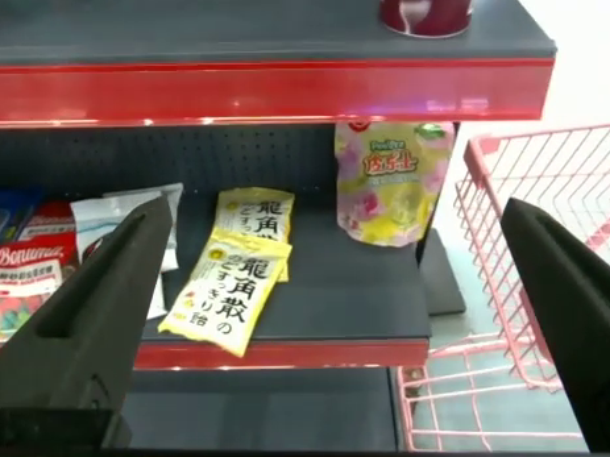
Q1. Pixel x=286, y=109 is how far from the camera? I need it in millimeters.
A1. 293

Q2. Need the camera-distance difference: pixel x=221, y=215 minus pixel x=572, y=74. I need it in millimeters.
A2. -1555

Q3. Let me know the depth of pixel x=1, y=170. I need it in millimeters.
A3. 741

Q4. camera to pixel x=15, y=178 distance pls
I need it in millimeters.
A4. 750

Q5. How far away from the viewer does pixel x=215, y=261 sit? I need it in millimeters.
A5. 653

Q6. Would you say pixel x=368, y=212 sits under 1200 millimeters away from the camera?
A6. Yes.

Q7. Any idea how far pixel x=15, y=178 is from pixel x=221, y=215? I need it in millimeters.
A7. 378

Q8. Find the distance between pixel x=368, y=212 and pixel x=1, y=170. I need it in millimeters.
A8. 632

